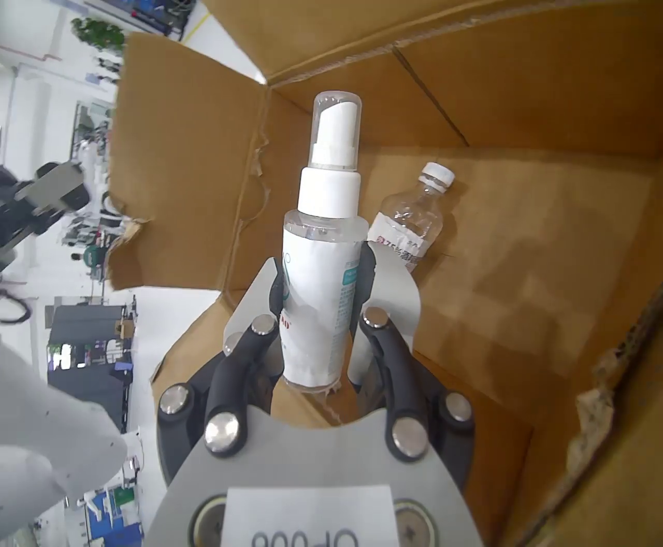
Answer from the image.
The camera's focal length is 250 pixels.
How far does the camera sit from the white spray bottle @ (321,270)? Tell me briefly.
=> 10.0 centimetres or so.
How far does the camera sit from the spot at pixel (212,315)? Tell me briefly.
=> 26.7 centimetres or so.
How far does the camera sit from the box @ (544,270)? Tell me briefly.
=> 19.4 centimetres or so.
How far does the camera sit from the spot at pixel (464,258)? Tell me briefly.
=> 24.1 centimetres or so.
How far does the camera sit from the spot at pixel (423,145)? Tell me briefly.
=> 26.3 centimetres or so.
